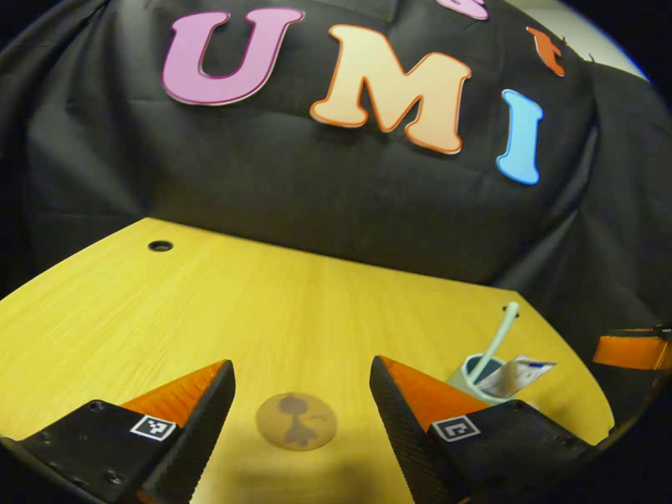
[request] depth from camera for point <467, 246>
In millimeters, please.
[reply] 631 mm
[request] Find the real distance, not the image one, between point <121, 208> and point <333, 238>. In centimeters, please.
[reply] 54.8 cm
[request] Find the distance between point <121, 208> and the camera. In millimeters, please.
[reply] 510 mm
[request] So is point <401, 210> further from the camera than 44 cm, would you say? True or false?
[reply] True
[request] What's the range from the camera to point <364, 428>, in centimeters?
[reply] 22.5 cm
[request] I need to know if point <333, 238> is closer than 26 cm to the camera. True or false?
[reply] False
